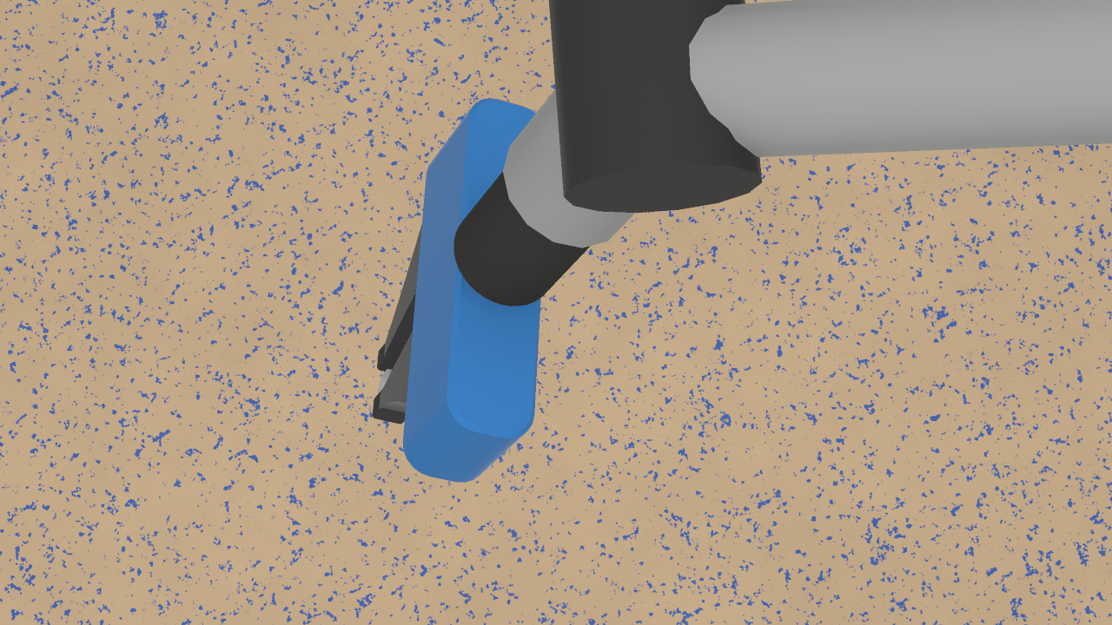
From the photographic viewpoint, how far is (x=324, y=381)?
0.994 metres

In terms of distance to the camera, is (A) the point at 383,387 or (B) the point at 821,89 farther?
(A) the point at 383,387

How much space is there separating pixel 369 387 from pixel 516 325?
0.840ft

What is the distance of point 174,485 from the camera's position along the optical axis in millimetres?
986

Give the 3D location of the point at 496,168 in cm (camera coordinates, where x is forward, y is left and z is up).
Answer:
(77.8, 2.3, 5.6)

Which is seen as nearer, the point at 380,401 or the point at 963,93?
the point at 963,93

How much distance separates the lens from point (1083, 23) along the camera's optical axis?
577 mm

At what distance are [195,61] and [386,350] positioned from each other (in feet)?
0.813

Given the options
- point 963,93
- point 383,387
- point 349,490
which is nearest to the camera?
point 963,93

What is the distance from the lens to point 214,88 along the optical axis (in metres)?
1.021

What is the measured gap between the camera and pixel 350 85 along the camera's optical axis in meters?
1.021

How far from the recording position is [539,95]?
1.019 meters

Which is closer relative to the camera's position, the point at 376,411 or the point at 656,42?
the point at 656,42

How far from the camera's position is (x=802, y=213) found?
3.305 feet

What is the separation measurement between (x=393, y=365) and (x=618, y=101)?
0.269m

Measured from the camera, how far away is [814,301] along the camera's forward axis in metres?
0.999

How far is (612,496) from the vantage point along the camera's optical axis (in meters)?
0.983

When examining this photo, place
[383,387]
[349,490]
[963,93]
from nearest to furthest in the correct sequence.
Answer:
[963,93] → [383,387] → [349,490]

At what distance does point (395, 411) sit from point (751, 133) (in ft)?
0.910

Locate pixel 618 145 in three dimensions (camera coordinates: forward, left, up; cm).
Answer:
(62.2, -2.0, 5.2)

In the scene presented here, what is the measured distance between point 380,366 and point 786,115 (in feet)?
0.988

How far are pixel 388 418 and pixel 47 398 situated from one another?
0.747ft

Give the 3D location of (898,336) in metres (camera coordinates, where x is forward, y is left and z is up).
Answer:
(0.996, -0.171, -0.012)
